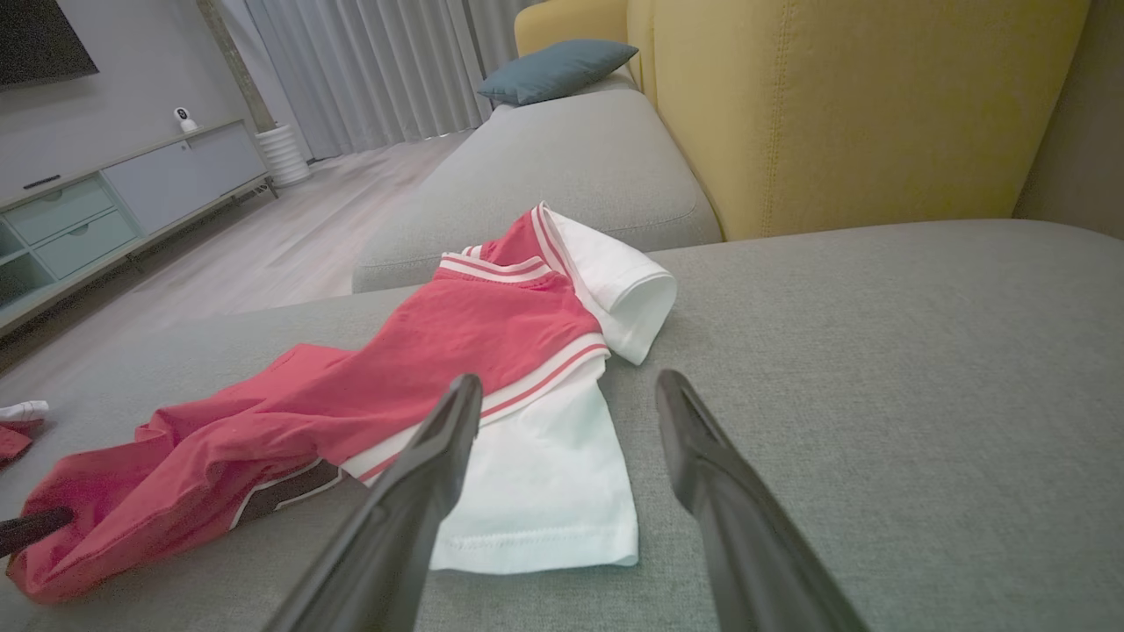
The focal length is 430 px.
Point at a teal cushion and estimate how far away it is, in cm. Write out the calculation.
Pixel: (554, 69)
Edge pixels: (488, 98), (626, 44)
Size in pixels = √((626 − 488)² + (98 − 44)²) = 148 px
Real size ≈ 53.0 cm
Depth = focal length × real size ÷ size in pixels = 430 × 53.0 ÷ 148 = 154.0 cm
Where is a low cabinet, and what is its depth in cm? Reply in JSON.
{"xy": [123, 192], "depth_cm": 186.9}
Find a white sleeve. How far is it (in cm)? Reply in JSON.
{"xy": [543, 475], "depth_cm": 21.3}
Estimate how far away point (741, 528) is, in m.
0.068
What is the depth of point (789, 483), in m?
0.195
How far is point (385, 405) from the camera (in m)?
0.234
